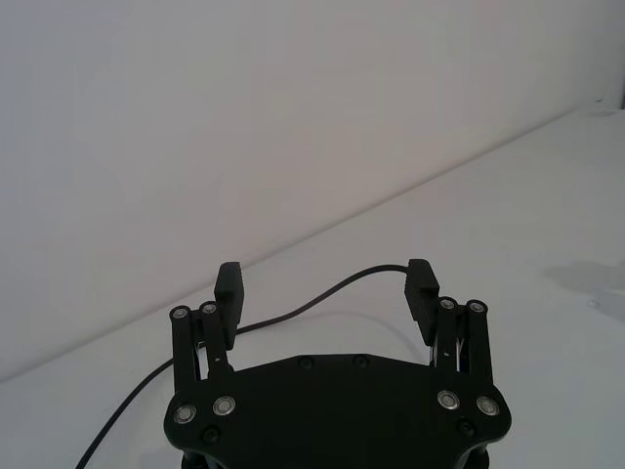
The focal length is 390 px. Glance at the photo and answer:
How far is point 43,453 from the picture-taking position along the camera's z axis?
301 mm

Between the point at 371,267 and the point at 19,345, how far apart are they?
35.7 centimetres

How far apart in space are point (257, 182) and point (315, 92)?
0.119m

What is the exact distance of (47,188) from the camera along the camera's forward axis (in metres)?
0.326

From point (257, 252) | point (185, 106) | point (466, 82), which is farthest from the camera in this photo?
point (466, 82)

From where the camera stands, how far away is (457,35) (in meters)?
0.510

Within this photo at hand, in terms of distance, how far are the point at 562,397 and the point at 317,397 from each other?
24.4 centimetres

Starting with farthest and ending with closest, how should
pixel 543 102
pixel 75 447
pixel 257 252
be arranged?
pixel 543 102, pixel 257 252, pixel 75 447

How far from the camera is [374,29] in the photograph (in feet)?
1.442

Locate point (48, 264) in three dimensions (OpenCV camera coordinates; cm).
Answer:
(-23.9, 2.6, 34.6)

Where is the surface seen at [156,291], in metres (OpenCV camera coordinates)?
(-0.165, 0.059, 0.409)

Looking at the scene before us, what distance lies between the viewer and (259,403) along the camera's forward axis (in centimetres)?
10.9

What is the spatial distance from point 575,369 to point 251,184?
33.8 centimetres

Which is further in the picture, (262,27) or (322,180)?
(322,180)

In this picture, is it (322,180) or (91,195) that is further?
(322,180)

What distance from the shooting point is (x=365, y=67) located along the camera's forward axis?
17.74 inches

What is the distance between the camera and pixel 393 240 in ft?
1.554

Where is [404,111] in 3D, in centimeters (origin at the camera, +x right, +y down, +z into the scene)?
(12.3, -16.4, 50.5)

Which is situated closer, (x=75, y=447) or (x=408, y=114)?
(x=75, y=447)

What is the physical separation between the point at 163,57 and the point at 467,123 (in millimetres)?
440

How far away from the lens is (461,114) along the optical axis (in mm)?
567

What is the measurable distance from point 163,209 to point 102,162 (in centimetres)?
7.0

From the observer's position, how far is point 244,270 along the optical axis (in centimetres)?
46.2
